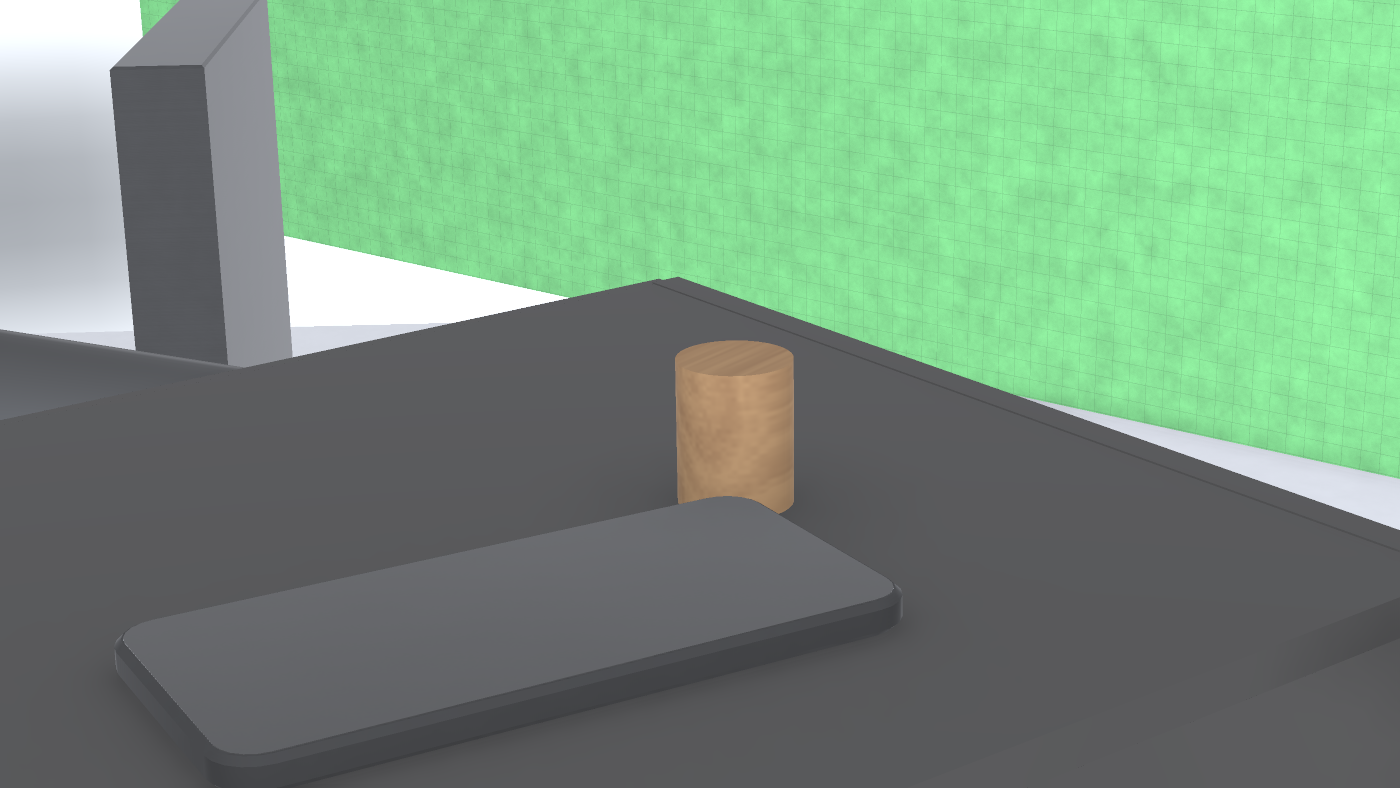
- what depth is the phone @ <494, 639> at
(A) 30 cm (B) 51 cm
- (B)
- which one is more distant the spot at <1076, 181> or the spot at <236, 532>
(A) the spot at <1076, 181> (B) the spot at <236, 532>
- (A)
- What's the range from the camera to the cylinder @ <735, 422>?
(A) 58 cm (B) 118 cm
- (A)
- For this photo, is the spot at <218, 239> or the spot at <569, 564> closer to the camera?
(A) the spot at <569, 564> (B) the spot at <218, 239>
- (A)
